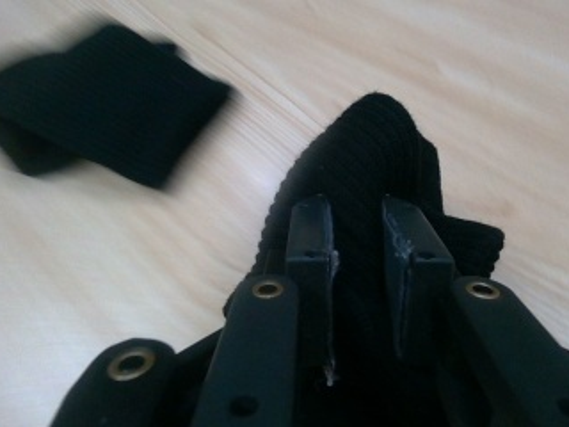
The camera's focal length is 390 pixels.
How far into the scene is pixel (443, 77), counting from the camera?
Maybe 208 millimetres.
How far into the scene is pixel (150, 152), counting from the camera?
Maybe 176 millimetres.
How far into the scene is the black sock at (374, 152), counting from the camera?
Maybe 111 millimetres.
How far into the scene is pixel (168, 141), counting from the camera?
Maybe 177 millimetres.
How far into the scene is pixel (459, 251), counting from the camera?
Maybe 124 millimetres.
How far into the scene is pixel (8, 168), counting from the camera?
Maybe 206 millimetres.
